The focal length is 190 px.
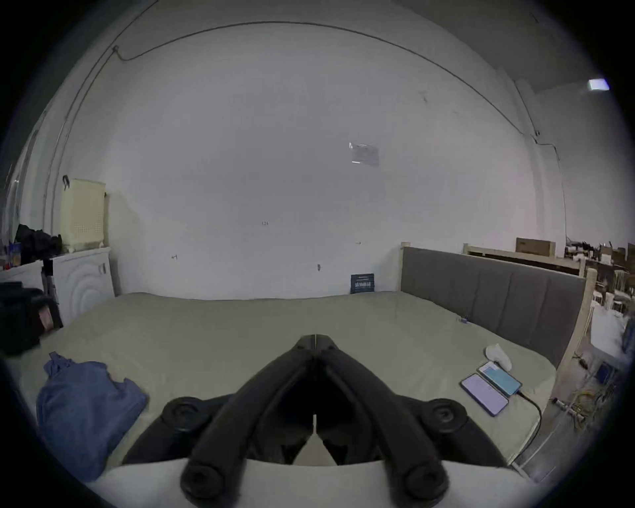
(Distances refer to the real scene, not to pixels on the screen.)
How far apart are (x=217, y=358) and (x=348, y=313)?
0.609 metres

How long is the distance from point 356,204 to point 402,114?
0.959 meters

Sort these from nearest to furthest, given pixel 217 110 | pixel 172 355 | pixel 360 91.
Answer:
1. pixel 172 355
2. pixel 217 110
3. pixel 360 91

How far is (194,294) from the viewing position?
104.5 centimetres

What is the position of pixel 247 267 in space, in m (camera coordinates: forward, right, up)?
(1.103, -0.429, -0.077)

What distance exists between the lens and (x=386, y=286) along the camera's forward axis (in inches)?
50.54

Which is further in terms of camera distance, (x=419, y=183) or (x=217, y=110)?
(x=419, y=183)

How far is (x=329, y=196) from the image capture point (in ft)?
3.801

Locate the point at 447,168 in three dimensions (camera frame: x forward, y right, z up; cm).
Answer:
(130.8, 116.7, 77.5)

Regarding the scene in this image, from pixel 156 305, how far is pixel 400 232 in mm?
1670

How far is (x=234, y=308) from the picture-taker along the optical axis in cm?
91.4

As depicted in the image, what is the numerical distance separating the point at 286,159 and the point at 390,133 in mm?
828

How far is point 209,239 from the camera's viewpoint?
1.046 metres

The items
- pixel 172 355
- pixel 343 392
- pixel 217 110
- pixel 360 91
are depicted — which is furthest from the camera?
pixel 360 91

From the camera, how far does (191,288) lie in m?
1.039

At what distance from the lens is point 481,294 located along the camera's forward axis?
22.36 inches

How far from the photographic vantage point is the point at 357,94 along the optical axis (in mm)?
1097

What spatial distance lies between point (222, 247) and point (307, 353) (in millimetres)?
1143

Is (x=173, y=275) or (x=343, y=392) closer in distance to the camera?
(x=343, y=392)

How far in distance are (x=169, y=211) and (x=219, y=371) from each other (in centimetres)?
108.1

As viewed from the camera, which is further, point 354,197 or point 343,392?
point 354,197

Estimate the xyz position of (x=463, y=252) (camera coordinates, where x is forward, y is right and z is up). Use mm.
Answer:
(1420, 1363, 15)

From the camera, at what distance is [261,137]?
1.035 meters
